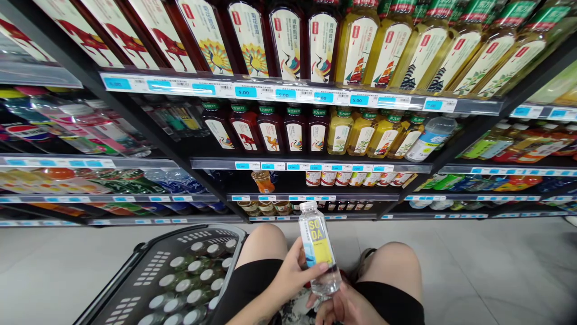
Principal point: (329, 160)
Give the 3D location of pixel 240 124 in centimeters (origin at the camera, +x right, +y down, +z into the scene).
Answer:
(-25.9, -14.1, 41.8)

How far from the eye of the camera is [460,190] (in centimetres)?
81.9

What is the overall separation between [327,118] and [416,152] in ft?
1.178

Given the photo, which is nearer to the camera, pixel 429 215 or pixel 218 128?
pixel 218 128

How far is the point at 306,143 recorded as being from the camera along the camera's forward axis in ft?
1.635

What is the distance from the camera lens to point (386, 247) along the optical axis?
52.6 centimetres

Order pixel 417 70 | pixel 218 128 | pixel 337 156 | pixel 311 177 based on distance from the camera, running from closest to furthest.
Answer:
1. pixel 417 70
2. pixel 218 128
3. pixel 337 156
4. pixel 311 177

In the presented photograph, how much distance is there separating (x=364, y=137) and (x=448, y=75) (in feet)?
0.854

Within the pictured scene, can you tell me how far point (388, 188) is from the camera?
763mm

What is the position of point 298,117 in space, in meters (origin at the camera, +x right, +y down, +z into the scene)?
(-0.092, -0.172, 0.434)

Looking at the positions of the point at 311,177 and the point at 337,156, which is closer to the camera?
the point at 337,156

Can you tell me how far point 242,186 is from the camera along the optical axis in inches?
48.09

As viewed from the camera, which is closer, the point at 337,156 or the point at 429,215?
the point at 337,156

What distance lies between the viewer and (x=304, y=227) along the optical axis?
0.293 m

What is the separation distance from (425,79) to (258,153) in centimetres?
54.5

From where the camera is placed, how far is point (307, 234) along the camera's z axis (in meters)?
0.285

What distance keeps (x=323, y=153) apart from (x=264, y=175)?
286mm

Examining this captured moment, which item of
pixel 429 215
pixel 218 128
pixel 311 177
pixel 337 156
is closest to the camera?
pixel 218 128

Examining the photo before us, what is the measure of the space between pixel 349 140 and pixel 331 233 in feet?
2.901

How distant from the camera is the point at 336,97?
311mm

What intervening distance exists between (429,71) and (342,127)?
25.0 centimetres

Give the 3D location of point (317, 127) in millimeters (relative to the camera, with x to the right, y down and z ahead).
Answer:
(-35, -137, 442)

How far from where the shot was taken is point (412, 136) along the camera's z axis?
18.80 inches
